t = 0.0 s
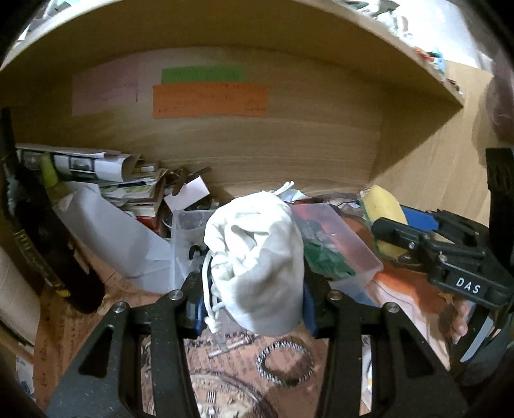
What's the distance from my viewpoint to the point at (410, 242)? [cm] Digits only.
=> 11
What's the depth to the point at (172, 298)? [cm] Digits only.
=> 7
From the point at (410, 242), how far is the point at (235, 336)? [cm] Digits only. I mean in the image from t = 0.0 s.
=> 21
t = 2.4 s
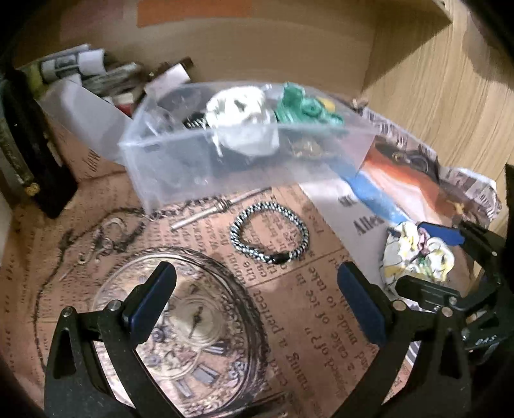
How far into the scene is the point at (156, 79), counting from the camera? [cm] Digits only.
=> 23
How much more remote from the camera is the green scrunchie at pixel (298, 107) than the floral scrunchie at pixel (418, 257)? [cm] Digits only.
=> 4
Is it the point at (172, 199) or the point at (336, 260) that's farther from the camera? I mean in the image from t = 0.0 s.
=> point at (172, 199)
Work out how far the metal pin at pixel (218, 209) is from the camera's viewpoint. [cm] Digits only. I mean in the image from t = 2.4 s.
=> 18
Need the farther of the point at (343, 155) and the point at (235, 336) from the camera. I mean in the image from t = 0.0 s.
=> point at (343, 155)
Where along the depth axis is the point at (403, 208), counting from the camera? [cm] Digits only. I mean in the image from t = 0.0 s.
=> 16
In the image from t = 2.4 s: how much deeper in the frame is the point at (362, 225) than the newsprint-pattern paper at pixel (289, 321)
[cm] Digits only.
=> 6
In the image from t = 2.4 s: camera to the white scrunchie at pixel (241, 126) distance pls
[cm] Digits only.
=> 14
